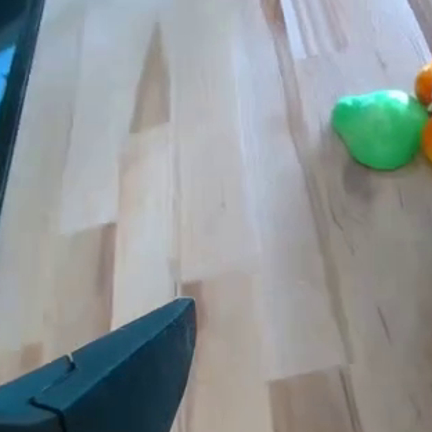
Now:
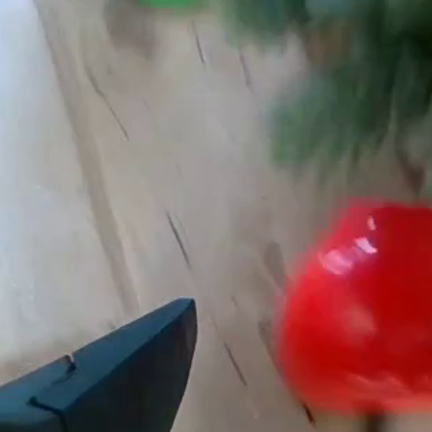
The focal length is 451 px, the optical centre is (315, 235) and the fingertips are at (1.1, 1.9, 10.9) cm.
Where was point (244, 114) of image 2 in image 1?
[428, 246]
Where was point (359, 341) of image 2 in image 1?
out of view
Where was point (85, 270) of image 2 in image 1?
[324, 335]
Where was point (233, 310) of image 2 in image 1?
[415, 372]
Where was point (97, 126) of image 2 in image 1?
[335, 245]
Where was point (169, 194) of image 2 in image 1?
[378, 294]
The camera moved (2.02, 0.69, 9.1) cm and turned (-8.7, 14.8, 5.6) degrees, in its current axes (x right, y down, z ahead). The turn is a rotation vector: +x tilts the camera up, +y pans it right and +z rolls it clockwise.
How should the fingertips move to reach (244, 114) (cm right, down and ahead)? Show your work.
Match in image 1: (428, 246)
Lens distortion: small
With the camera's turn undone = (428, 246) rotated by (8.7, -14.8, -5.6) degrees = (307, 172)
Shift in x = 307 - 244 = 63 px
Pixels from centre = 307 - 315 = -8 px
Depth = (focal length * move right - pixels from centre * move ahead) / shift = (451 * 2.02 - (-8) * 9.1) / 63 = (911.02 - (-72.8)) / 63 = 983.82 / 63 = 15.6 cm
Right of the camera = (x - centre x) * depth / focal length = (244 - 315) * 15.6 / 451 = -2.5 cm
Down from the camera = (y - centre y) * depth / focal length = (114 - 235) * 15.6 / 451 = -4.2 cm
From the fingertips = (right, down, depth) - fingertips = (-2.5, -4.2, 15.6) - (1.1, 1.9, 10.9) = (-3.6, -6.1, 4.7) cm
Between the fingers? no
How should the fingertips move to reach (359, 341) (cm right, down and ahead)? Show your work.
Match in image 1: out of view, so can't triangulate
Estimated depth ~ 9.8 cm
Right of the camera = (x - centre x) * depth / focal length = (359 - 315) * 9.8 / 451 = 1.0 cm
Down from the camera = (y - centre y) * depth / focal length = (341 - 235) * 9.8 / 451 = 2.3 cm
From the fingertips = (right, down, depth) - fingertips = (1.0, 2.3, 9.8) - (1.1, 1.9, 10.9) = (-0.1, 0.4, -1.1) cm
Between the fingers? yes
